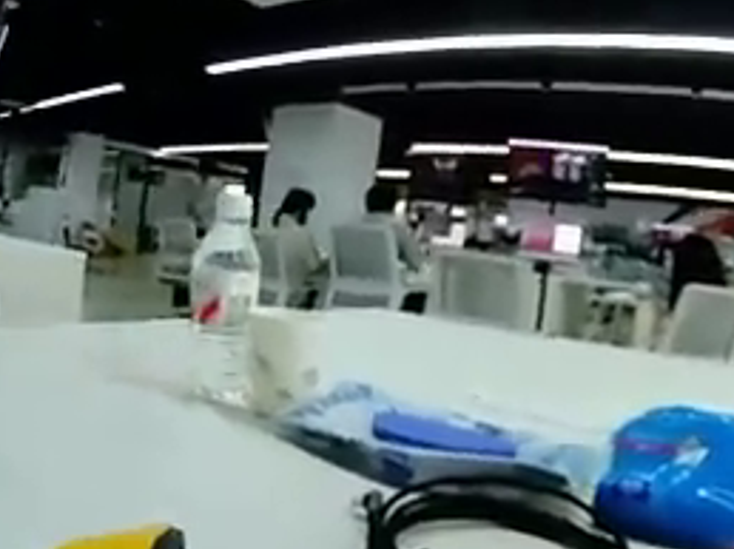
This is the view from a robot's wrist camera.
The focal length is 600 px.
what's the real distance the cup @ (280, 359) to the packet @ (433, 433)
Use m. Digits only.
0.14
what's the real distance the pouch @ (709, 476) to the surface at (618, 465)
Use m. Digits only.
0.06
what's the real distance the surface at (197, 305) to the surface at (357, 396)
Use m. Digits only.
0.16
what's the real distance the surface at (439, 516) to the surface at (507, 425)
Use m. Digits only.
0.24
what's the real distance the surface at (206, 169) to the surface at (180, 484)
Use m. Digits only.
4.77
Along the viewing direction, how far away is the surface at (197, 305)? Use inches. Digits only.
21
